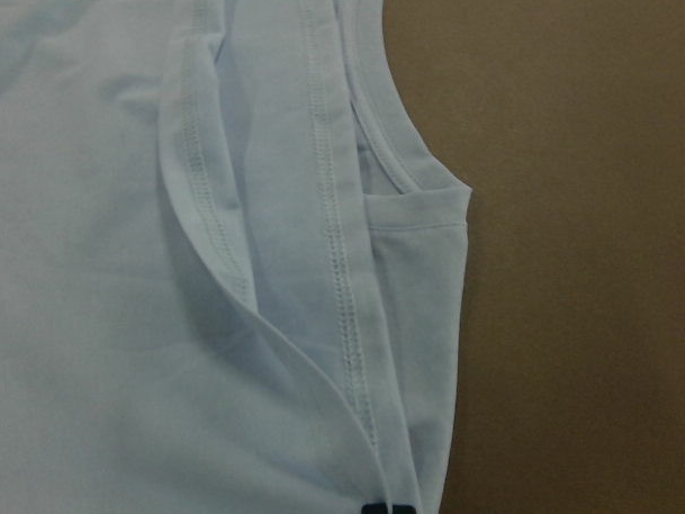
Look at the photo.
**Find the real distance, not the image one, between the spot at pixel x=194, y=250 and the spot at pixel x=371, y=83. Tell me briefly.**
Approximately 12.5 centimeters.

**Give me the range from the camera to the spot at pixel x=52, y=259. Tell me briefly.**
About 23.1 centimeters.

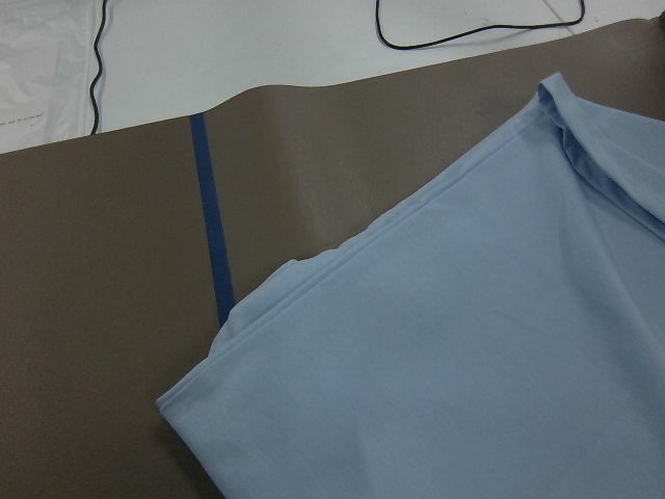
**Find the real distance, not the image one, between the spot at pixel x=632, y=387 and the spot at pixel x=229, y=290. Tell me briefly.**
Approximately 21.0 centimeters.

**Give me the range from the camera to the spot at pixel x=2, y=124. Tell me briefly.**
About 49.6 centimeters.

